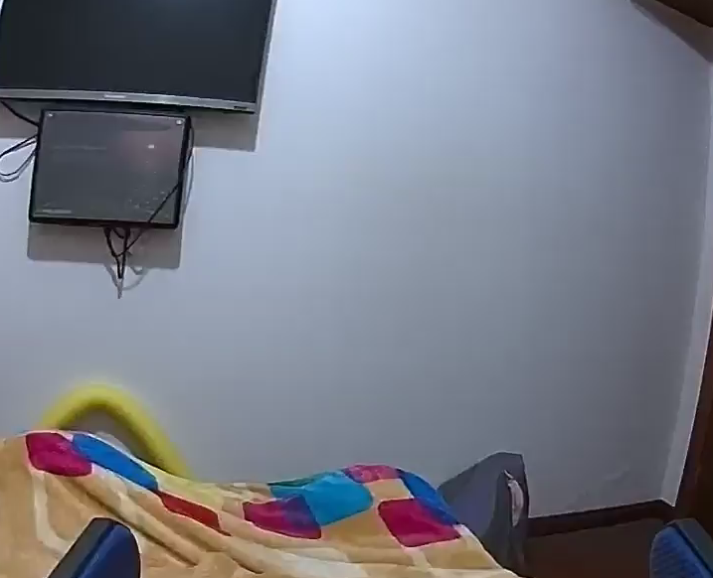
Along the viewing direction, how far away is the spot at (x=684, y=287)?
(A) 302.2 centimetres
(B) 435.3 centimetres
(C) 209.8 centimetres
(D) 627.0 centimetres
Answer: C
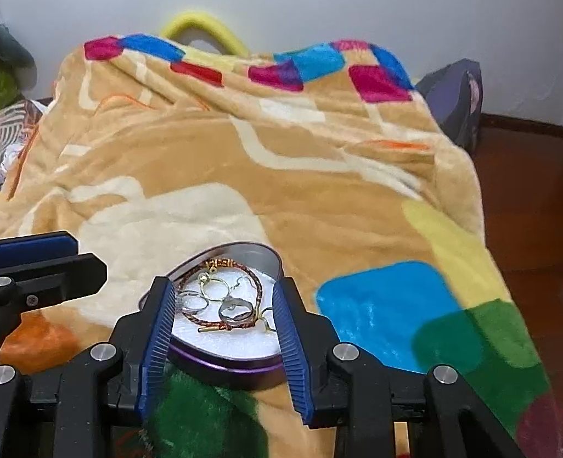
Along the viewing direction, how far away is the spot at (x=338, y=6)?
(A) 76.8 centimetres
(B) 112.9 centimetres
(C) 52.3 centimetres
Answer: B
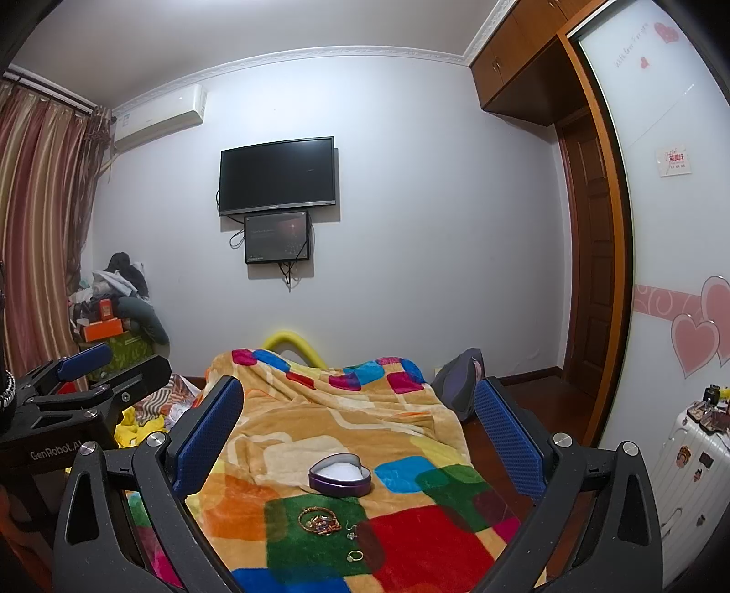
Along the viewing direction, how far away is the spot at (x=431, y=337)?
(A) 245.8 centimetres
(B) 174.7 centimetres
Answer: B
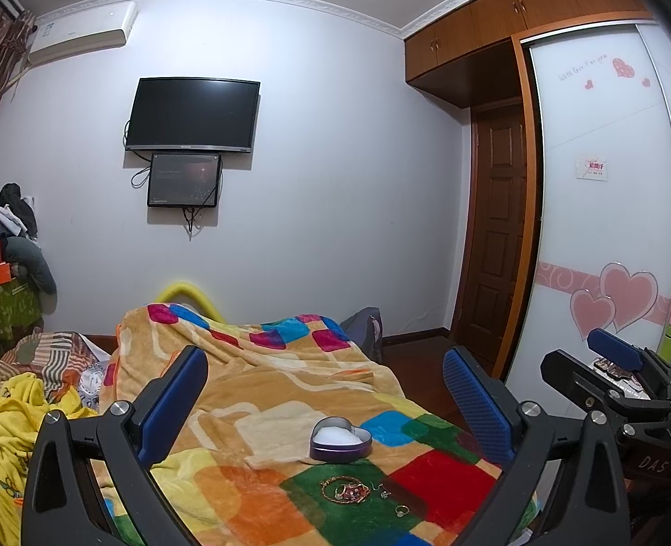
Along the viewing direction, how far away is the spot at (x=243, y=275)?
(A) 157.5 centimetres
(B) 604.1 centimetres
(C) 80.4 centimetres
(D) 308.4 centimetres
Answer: A
